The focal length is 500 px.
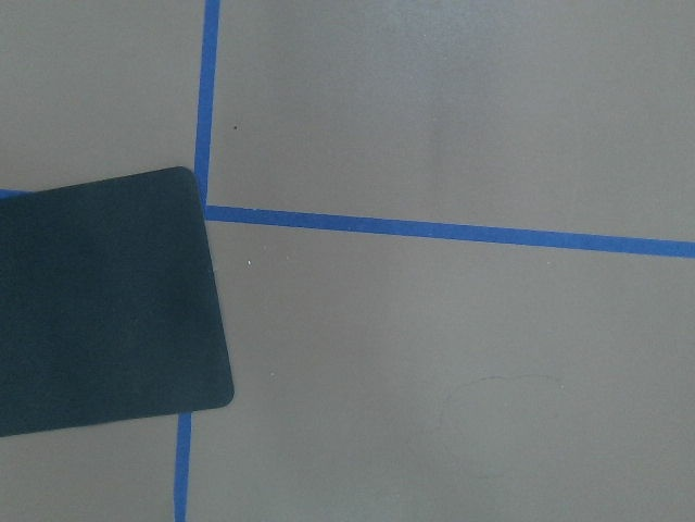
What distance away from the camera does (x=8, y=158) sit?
1.116ft

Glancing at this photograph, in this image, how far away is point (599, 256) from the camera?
325mm

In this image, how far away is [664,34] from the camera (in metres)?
0.313

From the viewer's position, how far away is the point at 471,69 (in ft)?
1.052

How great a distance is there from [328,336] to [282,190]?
102 millimetres

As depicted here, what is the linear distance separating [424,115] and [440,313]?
0.425 ft

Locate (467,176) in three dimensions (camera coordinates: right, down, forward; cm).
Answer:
(7.8, -5.3, 32.5)

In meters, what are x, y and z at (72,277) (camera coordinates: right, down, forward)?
(-0.188, 0.013, 0.342)

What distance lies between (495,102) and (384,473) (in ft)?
0.844

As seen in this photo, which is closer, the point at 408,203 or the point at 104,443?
the point at 408,203

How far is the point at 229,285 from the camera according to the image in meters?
0.338

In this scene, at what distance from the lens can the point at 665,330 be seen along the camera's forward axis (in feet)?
1.071

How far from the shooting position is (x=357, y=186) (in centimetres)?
32.9

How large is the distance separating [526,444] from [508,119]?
0.215m

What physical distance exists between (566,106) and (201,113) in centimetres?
23.6

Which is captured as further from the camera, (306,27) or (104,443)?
(104,443)

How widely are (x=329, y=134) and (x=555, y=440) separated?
0.253 meters

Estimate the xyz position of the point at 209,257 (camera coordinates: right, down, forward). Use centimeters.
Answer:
(-9.3, -0.1, 33.6)

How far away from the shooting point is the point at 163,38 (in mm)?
329

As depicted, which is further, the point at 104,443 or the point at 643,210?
the point at 104,443

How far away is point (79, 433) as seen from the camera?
35.0cm
